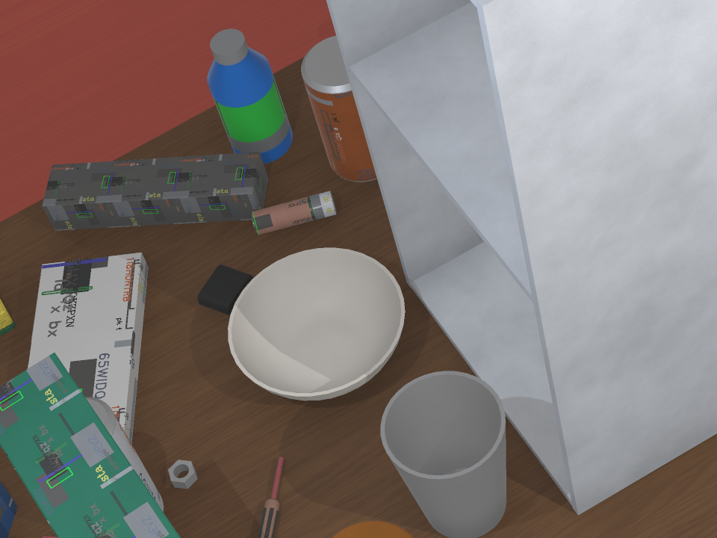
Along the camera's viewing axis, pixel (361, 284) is 1.41 meters out.
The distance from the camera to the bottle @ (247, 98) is 1.48 meters.
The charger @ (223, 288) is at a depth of 1.45 meters.
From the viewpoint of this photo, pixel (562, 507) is 1.28 meters away.
